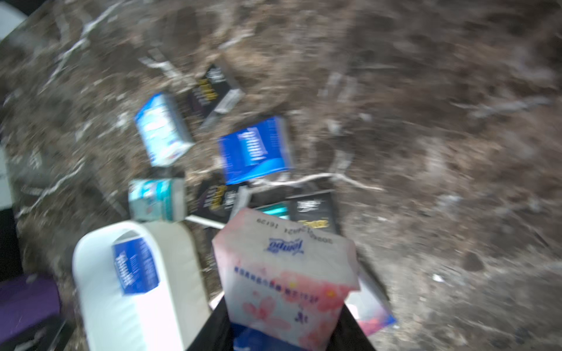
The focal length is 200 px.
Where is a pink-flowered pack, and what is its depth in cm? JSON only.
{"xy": [285, 273], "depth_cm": 5.9}
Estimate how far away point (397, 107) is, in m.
0.187
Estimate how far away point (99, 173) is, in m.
0.339
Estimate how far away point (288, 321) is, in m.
0.064
